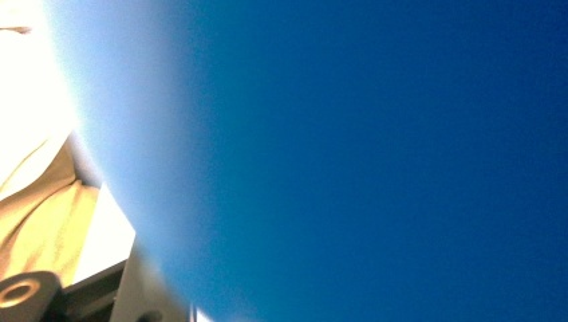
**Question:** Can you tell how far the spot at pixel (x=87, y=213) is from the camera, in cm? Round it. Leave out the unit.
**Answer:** 29

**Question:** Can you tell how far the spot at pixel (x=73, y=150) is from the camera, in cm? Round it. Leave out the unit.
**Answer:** 33

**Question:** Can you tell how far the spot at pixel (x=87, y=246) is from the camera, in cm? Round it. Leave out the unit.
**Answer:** 16

